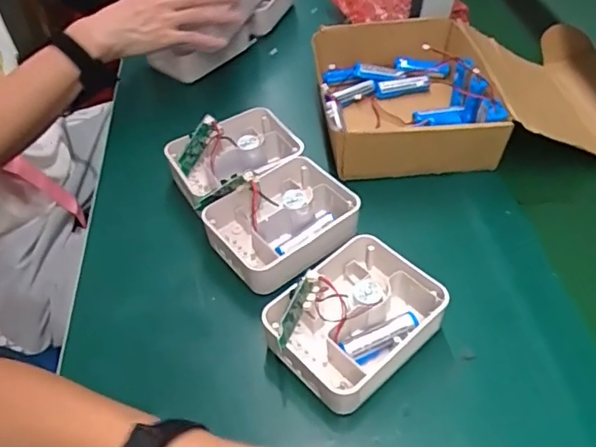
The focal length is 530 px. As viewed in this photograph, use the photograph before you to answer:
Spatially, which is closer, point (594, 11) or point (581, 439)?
point (581, 439)

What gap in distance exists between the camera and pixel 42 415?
0.336m

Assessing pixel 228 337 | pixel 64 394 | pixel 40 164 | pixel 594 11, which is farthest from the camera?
pixel 594 11

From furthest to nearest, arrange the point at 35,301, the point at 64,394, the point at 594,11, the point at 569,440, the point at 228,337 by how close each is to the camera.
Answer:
the point at 594,11 → the point at 35,301 → the point at 228,337 → the point at 569,440 → the point at 64,394

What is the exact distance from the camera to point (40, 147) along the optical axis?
81.9 centimetres

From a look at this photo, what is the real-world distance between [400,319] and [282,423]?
126 mm

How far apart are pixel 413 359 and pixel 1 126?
50.1 centimetres

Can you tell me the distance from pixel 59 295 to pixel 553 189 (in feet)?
2.041

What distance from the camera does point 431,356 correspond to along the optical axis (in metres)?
0.440

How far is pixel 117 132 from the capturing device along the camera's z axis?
70.8 cm

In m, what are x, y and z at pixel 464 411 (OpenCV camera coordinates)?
(0.127, 0.143, 0.411)

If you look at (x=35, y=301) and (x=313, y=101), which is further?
(x=313, y=101)

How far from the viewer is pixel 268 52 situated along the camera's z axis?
758 mm

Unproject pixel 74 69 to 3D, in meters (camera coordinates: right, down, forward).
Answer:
(-0.246, -0.170, 0.581)

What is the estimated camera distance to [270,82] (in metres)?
0.775

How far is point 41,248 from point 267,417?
463 mm

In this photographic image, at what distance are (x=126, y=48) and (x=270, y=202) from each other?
0.870ft

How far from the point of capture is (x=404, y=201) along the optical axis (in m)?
0.567

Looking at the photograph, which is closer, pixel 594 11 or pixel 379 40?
pixel 379 40

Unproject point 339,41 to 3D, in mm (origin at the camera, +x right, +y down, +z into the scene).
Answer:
(52, -227, 668)

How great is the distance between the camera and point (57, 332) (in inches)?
27.49

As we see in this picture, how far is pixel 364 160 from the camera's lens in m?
0.556

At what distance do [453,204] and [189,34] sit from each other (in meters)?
0.363
